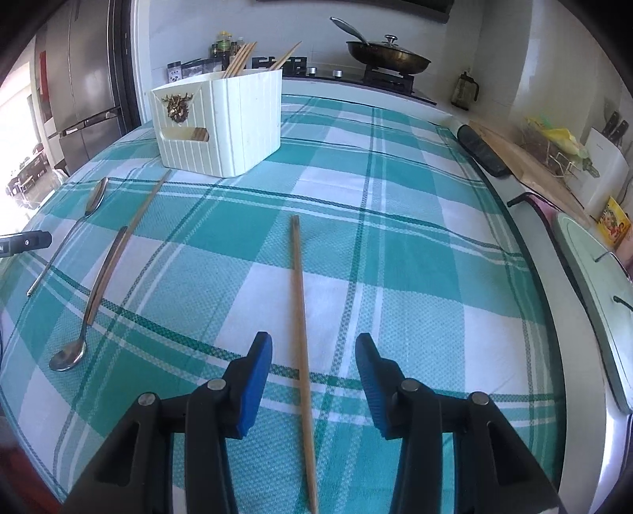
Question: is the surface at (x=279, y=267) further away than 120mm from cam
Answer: yes

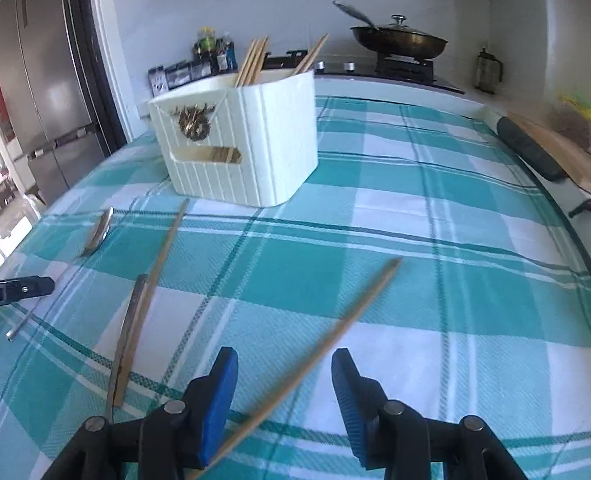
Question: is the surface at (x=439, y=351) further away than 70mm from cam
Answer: yes

